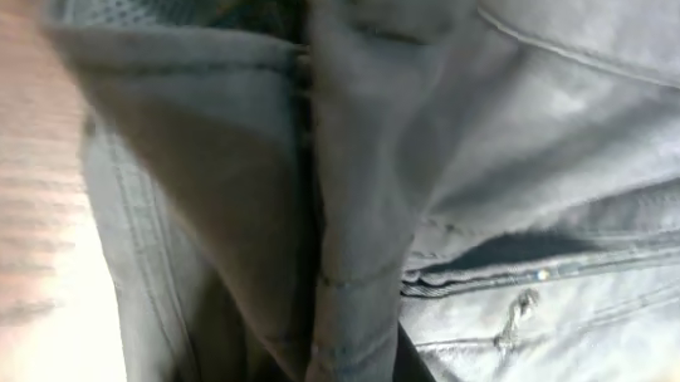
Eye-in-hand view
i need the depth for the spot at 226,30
about 12.8 cm

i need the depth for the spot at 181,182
about 13.1 cm

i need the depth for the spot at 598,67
about 17.0 cm

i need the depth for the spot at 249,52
about 12.9 cm

